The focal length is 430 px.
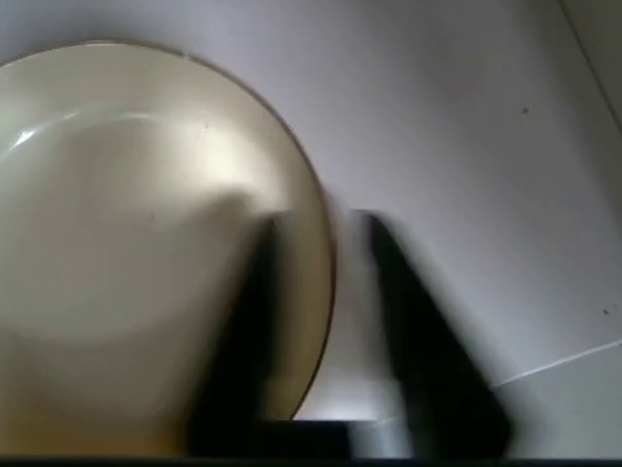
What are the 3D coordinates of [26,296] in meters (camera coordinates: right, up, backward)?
(-0.098, -0.022, -0.141)

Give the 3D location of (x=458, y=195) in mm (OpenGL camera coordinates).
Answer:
(51, 13, -148)

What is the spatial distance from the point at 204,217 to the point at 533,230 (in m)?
0.114

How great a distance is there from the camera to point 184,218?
147 millimetres

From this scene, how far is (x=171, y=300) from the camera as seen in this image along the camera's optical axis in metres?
0.142

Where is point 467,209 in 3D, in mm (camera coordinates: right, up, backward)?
(54, 8, -148)

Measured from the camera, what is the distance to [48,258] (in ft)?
0.469

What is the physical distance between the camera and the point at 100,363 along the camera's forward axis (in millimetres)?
139

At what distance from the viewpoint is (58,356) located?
139 mm

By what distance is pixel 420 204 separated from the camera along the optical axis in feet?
0.484

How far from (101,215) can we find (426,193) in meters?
0.113

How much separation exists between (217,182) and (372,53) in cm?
7.0

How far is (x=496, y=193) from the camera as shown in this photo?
5.85 inches

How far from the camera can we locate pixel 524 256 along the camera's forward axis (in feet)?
0.487

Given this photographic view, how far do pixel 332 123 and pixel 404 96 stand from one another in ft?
0.090

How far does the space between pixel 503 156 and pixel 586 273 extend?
5.0cm

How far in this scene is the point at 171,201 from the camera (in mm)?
146
